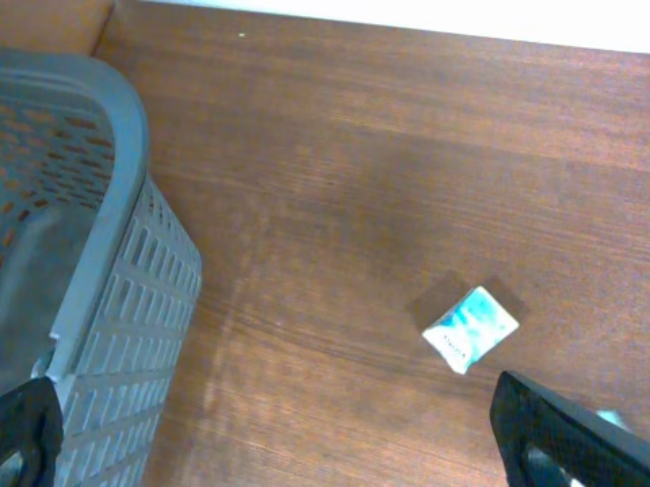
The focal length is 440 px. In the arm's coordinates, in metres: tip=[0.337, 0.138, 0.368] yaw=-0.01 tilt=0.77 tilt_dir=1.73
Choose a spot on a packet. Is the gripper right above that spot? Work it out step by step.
Packet: pixel (477, 323)
Going straight down, the gripper lands at: (333, 385)
Gap right in the picture ≈ 0.139 m
Gap up in the picture ≈ 0.057 m
Picture right, in the arm's axes = (cos(yaw), sin(yaw)) = (cos(-0.01), sin(-0.01)) = (1.000, -0.010)
Picture up, in the arm's axes = (-sin(yaw), cos(yaw)) = (0.010, 1.000)
Move = gap right * picture right + gap up * picture up = 0.139 * (1.000, -0.010) + 0.057 * (0.010, 1.000) = (0.140, 0.056) m
New position = tip + move = (0.337, 0.138) + (0.140, 0.056) = (0.477, 0.194) m
Distance to move = sqrt(0.140^2 + 0.056^2) = 0.151 m
Lined up (within 0.02 m)? 0.151 >= 0.02, so no
